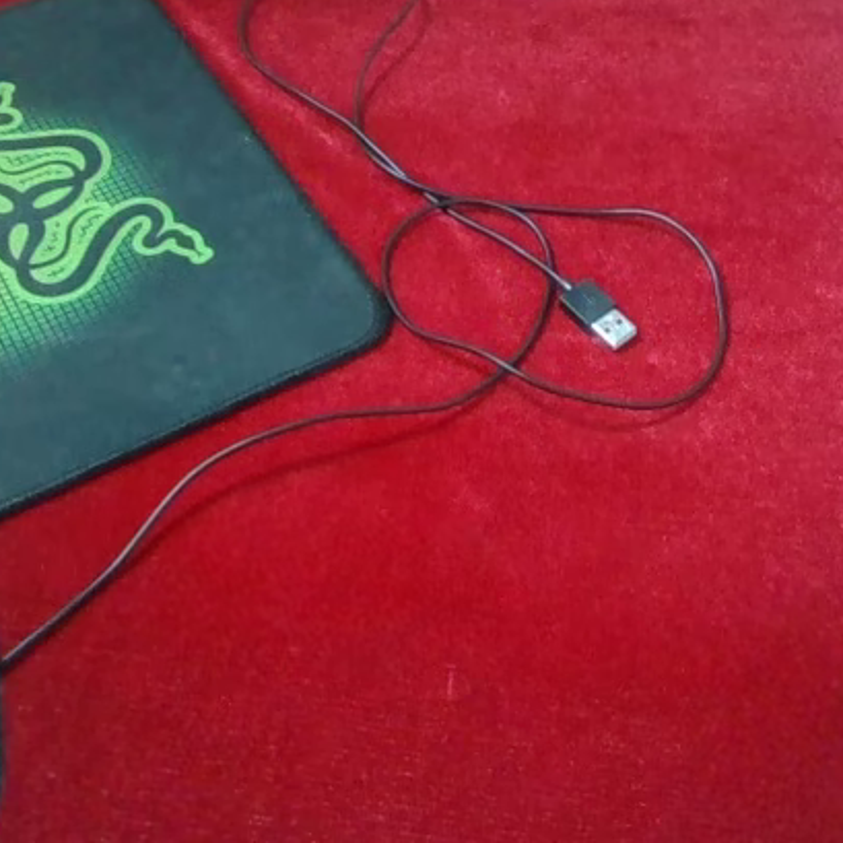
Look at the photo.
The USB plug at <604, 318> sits 34.8cm from the gripper's fingertips.
